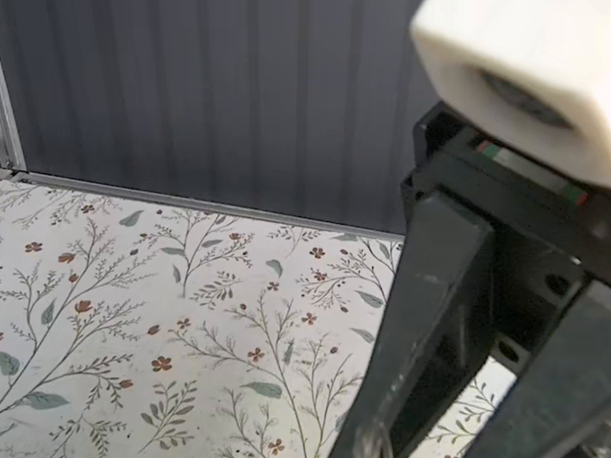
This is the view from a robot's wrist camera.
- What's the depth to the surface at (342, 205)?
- About 72.9 centimeters
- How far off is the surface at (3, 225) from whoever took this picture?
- About 65.1 centimeters
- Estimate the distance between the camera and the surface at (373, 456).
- About 12.9 centimeters
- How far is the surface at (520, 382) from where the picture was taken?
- About 12.1 centimeters
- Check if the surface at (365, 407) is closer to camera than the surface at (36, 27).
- Yes
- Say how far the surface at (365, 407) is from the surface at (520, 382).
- About 3.5 centimeters
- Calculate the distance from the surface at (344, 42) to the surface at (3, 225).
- About 41.0 centimeters
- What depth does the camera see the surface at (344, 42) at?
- About 61.4 centimeters
